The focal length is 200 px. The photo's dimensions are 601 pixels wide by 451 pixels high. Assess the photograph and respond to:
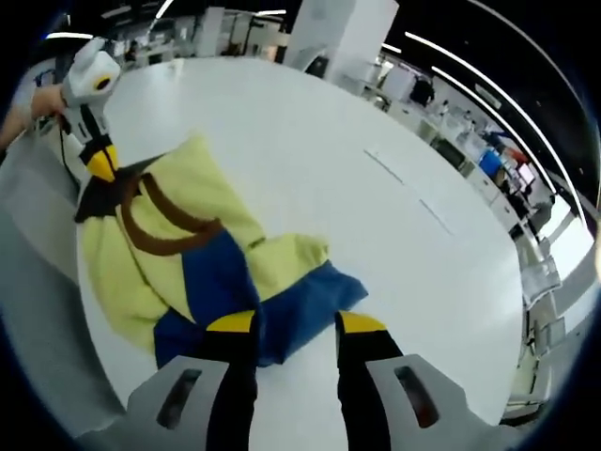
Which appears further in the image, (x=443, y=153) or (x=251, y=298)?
(x=443, y=153)

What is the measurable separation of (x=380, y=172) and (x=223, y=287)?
0.38 meters

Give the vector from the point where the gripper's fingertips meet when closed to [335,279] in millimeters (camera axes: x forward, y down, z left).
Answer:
(41, -9, -23)

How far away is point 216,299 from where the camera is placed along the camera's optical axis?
0.13m

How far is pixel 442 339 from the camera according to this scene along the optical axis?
18.3cm

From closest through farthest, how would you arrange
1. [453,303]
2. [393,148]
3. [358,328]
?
[358,328]
[453,303]
[393,148]

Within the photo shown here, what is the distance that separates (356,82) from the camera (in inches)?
89.74

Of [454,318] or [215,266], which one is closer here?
[215,266]

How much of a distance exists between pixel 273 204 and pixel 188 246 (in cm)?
12.1

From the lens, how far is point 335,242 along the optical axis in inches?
9.37

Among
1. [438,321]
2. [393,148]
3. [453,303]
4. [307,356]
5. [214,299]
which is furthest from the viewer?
[393,148]

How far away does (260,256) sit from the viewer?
0.15 meters

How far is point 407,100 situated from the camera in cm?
189.8

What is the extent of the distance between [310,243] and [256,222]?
6.3 cm

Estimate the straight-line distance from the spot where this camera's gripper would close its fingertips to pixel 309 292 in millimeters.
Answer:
25

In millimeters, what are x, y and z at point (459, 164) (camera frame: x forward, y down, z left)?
(2138, -927, -2433)

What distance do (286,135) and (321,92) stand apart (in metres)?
0.56

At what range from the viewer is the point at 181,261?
0.488ft

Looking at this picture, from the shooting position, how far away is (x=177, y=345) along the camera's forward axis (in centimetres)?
11.6

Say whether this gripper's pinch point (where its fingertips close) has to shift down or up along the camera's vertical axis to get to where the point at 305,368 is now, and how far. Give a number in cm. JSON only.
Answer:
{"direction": "down", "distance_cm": 6.9}

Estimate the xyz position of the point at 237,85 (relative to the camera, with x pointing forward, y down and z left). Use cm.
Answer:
(55.8, -50.5, 21.2)

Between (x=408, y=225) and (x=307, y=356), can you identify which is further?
(x=408, y=225)

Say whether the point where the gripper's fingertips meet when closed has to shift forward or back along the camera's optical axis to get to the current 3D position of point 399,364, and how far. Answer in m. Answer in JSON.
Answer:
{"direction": "back", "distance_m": 0.074}

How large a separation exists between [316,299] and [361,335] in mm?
72

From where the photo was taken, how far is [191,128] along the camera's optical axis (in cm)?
31.8

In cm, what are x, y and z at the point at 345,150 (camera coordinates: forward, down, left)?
(40.1, -16.4, -10.4)

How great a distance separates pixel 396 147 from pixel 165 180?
24.27 inches
